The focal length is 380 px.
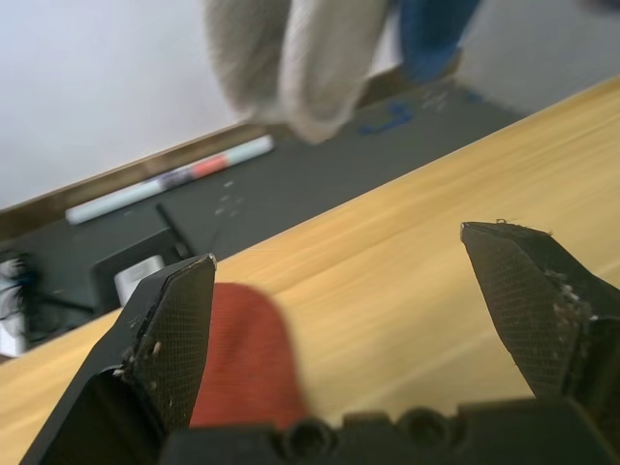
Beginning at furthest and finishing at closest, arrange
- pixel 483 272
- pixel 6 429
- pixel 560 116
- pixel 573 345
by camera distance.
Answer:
pixel 560 116 → pixel 6 429 → pixel 483 272 → pixel 573 345

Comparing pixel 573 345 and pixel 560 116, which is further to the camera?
pixel 560 116

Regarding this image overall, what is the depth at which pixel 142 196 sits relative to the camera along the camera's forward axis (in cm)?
104.1

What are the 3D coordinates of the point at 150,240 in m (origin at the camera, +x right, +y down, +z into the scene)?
(-0.385, 0.017, 0.907)

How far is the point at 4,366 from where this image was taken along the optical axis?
190 mm

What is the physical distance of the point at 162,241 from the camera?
0.901 m

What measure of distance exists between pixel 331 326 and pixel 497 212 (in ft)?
0.377

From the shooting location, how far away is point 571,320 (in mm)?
63

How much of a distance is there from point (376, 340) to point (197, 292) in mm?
114

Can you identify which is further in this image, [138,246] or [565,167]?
[138,246]

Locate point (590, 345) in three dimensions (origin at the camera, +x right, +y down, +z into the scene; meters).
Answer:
(0.045, 0.018, 0.061)

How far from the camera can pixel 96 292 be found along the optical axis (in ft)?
2.799

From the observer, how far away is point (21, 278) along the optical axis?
925mm

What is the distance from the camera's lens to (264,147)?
1104mm

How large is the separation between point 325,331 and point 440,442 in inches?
5.41

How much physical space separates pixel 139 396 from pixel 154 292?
2.0 cm

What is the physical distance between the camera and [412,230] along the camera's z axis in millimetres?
214

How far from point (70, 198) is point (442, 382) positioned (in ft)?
3.630

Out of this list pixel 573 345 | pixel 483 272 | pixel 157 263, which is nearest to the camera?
pixel 573 345

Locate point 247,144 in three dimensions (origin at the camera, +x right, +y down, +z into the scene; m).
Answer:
(-0.186, -0.258, 1.107)

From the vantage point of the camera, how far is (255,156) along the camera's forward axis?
111.3 centimetres

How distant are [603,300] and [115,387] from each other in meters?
0.082

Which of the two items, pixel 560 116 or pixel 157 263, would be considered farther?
pixel 157 263
